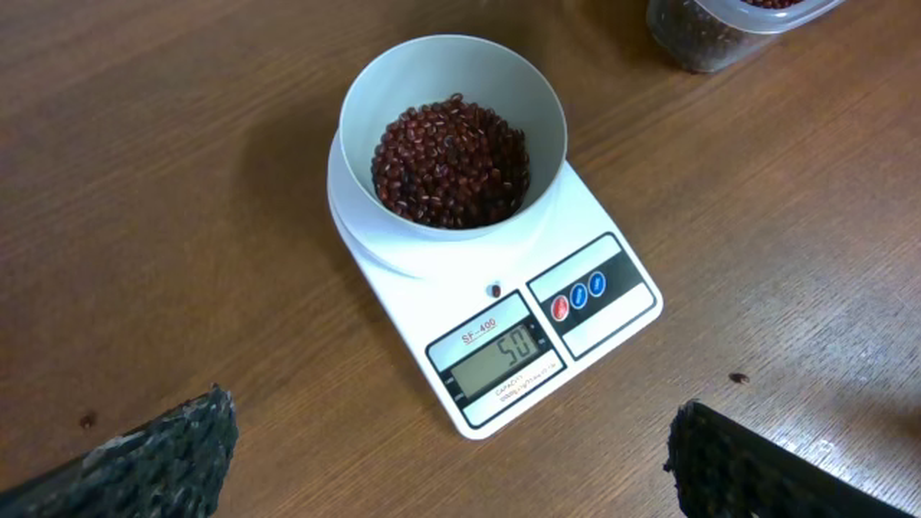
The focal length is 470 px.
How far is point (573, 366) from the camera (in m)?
0.28
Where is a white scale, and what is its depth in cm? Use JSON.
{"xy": [500, 347], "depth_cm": 27.7}
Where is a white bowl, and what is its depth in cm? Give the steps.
Pixel: (433, 66)
Edge pixels: (414, 41), (493, 230)
Size in pixels = √((493 - 414)² + (230 - 41)²) = 205 px
Real size ≈ 11.4 cm
Distance = focal length × real size / size in pixels = 470 × 11.4 / 205 = 26.1 cm
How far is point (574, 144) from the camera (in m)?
0.35
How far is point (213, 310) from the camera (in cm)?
29.3
